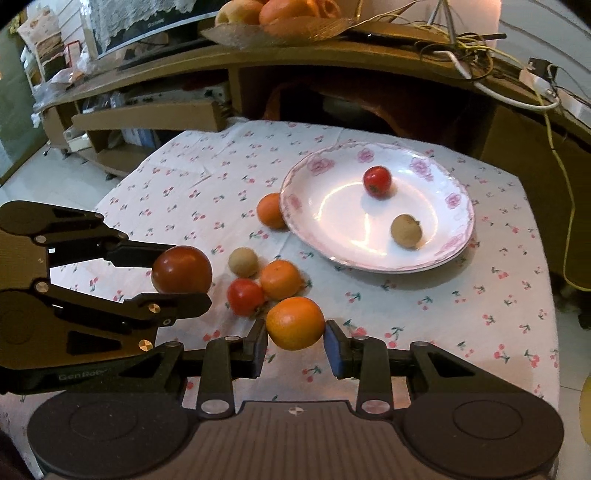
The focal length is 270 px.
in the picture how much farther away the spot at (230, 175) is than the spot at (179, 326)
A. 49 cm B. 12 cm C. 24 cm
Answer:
B.
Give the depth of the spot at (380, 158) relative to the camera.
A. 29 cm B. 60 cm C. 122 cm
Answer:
A.
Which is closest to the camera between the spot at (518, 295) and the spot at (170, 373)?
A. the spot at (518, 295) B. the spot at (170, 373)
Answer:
B.
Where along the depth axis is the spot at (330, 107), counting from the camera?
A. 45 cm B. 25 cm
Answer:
A.
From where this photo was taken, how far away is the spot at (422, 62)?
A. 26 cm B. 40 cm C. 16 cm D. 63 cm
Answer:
A.
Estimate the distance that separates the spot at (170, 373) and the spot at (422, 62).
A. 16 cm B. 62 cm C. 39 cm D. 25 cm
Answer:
C.
